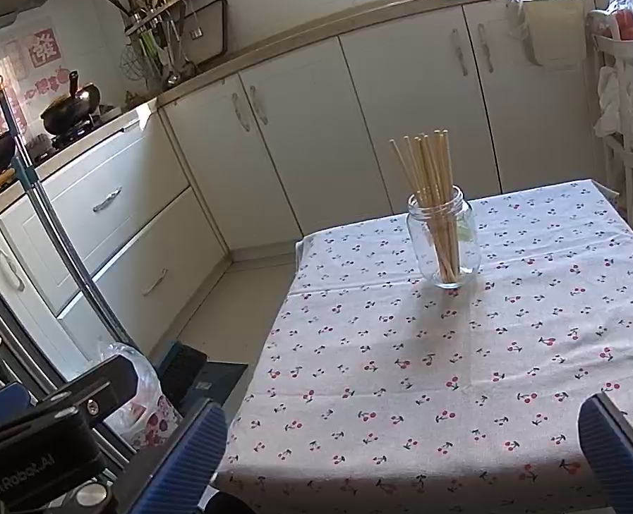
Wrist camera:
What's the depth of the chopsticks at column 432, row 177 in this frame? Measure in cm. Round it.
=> The depth is 52 centimeters.
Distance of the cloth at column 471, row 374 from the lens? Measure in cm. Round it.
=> Approximately 41 centimeters.
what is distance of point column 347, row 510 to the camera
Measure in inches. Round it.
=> About 14 inches from the camera.
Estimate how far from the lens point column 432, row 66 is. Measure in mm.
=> Roughly 1138 millimeters from the viewpoint.
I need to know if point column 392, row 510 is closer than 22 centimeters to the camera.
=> no
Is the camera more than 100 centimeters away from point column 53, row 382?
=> no
